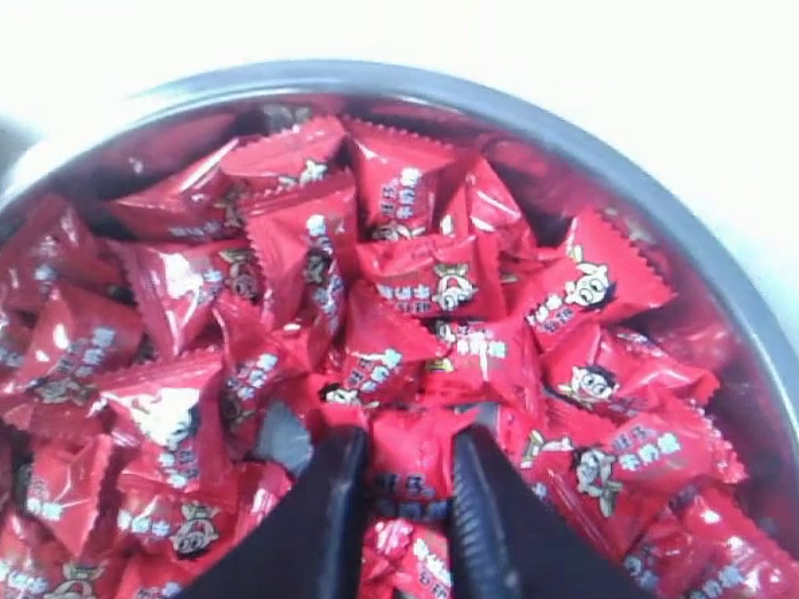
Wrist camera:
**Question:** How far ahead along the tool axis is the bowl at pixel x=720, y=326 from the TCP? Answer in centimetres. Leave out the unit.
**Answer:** 4.1

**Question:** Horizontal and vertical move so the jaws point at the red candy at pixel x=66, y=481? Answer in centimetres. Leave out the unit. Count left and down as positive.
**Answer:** (8.5, 3.0)

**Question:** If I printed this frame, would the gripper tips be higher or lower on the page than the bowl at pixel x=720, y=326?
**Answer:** lower

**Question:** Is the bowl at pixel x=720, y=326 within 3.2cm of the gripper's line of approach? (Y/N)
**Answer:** N

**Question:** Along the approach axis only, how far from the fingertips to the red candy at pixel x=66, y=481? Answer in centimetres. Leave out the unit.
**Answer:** 3.9

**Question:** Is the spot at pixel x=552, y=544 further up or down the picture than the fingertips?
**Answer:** down

